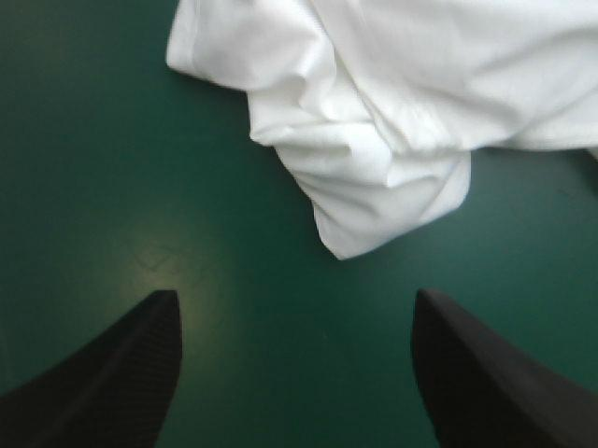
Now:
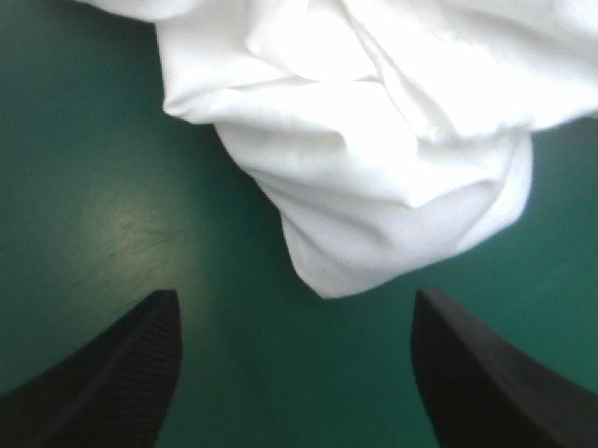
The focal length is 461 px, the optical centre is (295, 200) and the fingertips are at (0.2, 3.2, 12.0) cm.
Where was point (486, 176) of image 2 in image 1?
[432, 173]
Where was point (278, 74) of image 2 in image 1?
[316, 118]
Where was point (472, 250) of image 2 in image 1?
[430, 224]
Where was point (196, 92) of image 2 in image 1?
[269, 127]
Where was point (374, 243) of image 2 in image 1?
[370, 216]
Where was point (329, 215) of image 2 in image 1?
[342, 199]
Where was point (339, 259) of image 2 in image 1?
[349, 229]
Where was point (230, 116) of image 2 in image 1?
[287, 139]
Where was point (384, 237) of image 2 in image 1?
[375, 211]
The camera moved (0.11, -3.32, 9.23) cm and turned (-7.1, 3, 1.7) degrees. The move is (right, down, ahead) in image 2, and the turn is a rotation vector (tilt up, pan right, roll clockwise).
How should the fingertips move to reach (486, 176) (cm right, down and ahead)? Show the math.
Match in image 1: (432, 173)
Lens distortion: small
Corrected for the turn = (432, 173) rotated by (7.1, -3, -1.7) degrees = (406, 112)
Parallax in x = 406 − 486 = -80 px
Pixels from centre = 406 − 295 = 111 px
Depth = (focal length × move right − pixels from centre × move ahead) / parallax = (461 × 0.11 − 111 × 9.23) / (-80) = (50.71 − 1024.53) / (-80) = -973.82 / (-80) = 12.2 cm
Right of the camera = (x − centre x) × depth / focal length = (486 − 295) × 12.2 / 461 = 5.1 cm
Down from the camera = (y − centre y) × depth / focal length = (176 − 200) × 12.2 / 461 = -0.6 cm
Offset = (right, down, depth) − fingertips = (5.1, -0.6, 12.2) − (0.2, 3.2, 12.0) = (4.9, -3.8, 0.2) cm
Between the fingers? no
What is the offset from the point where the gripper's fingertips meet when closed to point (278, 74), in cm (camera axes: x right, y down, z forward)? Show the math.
Match in image 1: (316, 118)
Lens distortion: small
Corrected for the turn = (316, 118) rotated by (7.1, -3, -1.7) degrees = (289, 57)
Parallax in y = 57 − 74 = -17 px
Pixels from centre = 57 − 200 = -143 px
Depth = (focal length × move down − pixels from centre × move ahead) / parallax = (461 × (-3.32) − (-143) × 9.23) / (-17) = (-1530.52 − (-1319.89)) / (-17) = -210.63 / (-17) = 12.4 cm
Right of the camera = (x − centre x) × depth / focal length = (278 − 295) × 12.4 / 461 = -0.5 cm
Down from the camera = (y − centre y) × depth / focal length = (74 − 200) × 12.4 / 461 = -3.4 cm
Offset = (right, down, depth) − fingertips = (-0.5, -3.4, 12.4) − (0.2, 3.2, 12.0) = (-0.7, -6.6, 0.4) cm
Between the fingers? no
